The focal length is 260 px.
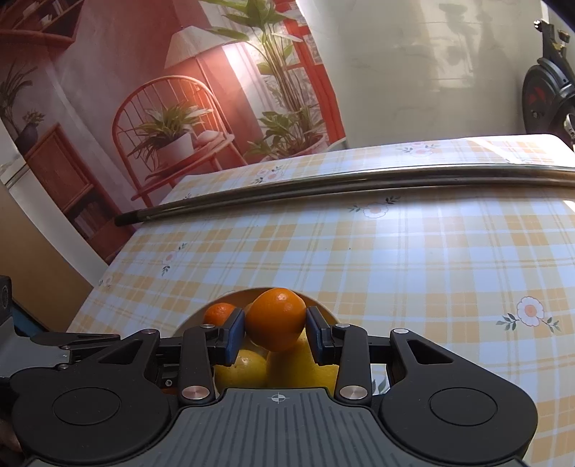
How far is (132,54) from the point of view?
0.636m

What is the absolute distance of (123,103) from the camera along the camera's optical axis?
0.724 metres

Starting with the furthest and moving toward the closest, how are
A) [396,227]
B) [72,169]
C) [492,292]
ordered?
[72,169] > [396,227] > [492,292]

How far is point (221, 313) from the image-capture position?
225mm

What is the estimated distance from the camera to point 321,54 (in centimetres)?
93.6

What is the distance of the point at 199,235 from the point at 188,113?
0.659 metres

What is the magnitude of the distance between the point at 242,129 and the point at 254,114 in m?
0.076

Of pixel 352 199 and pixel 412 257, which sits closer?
pixel 412 257

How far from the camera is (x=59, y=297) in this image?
95.4cm

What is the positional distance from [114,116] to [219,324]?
915 mm

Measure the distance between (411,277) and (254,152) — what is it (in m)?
0.939

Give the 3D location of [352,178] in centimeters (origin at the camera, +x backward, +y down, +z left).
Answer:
(-33.8, -9.8, -10.3)

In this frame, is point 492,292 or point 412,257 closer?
point 492,292

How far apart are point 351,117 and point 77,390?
1.443m

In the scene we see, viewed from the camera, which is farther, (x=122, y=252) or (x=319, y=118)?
(x=319, y=118)

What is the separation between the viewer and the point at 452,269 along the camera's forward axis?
0.215 metres

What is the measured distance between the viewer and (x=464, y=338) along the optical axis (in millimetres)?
169

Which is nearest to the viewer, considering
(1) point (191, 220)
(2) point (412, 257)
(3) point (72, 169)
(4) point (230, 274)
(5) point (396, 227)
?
(2) point (412, 257)

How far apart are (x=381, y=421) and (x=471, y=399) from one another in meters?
0.025

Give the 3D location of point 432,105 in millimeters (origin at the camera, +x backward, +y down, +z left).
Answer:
(-1028, -738, -789)

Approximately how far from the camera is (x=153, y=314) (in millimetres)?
336

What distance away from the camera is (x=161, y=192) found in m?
0.962

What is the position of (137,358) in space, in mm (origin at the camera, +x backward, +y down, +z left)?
(-69, 32, 41)
